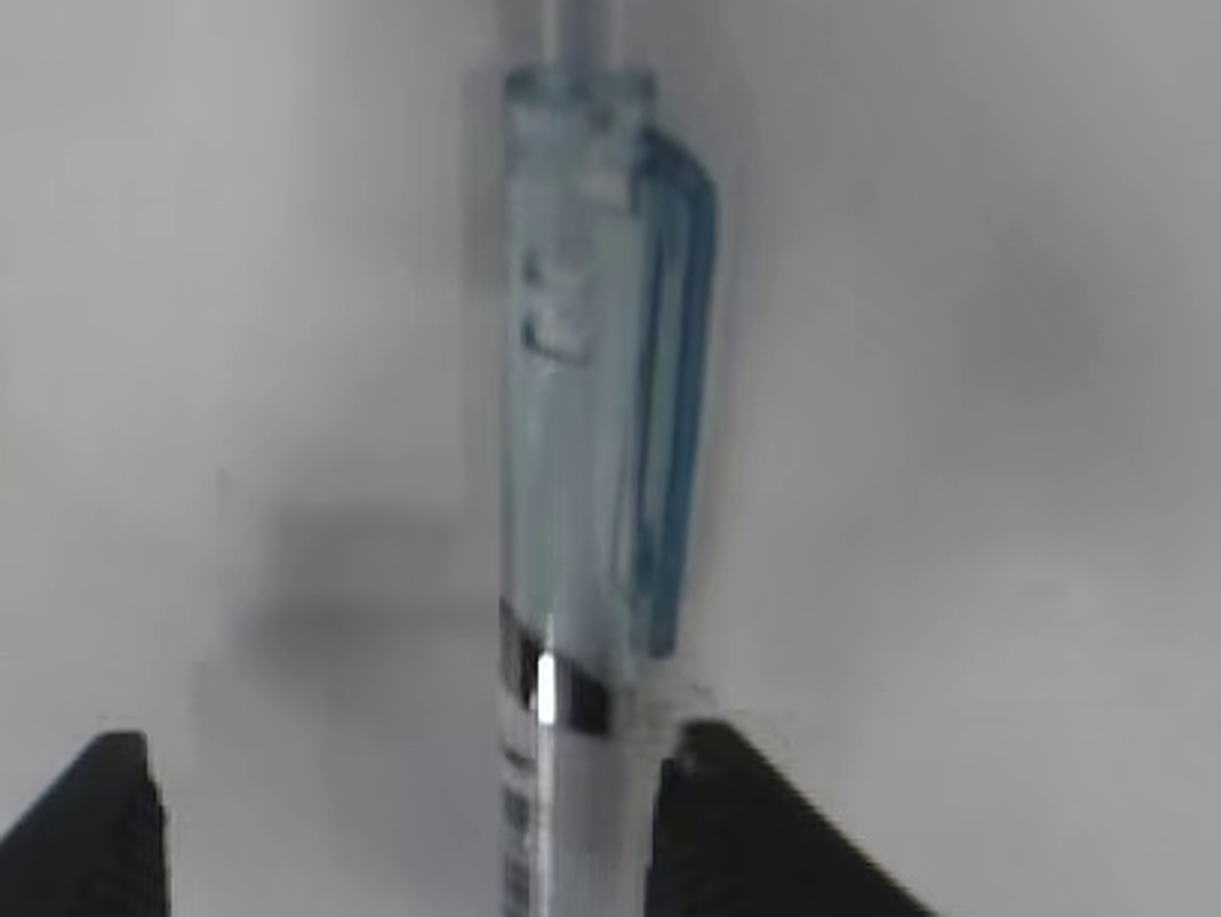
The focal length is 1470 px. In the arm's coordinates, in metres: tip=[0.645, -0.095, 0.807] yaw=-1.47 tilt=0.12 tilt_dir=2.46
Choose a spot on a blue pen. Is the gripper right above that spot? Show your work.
Blue pen: at (566, 668)
Going straight down, the gripper lands at: (409, 678)
Error right in the image ~ 0.013 m
Error up in the image ~ 0.009 m
Image right, in the arm's axes = (cos(yaw), sin(yaw)) = (cos(-1.47), sin(-1.47)) = (0.101, -0.995)
Image up, in the arm's axes = (-sin(yaw), cos(yaw)) = (0.995, 0.101)
Move = error right * image right + error up * image up = 0.013 * (0.101, -0.995) + 0.009 * (0.995, 0.101) = (0.010, -0.012) m
Target = tip + move = (0.645, -0.095) + (0.010, -0.012) = (0.655, -0.107) m
Length of the move = sqrt(0.010**2 + (-0.012)**2) = 0.016 m
Lined up (within 0.02 m)? 0.016 < 0.02, so yes
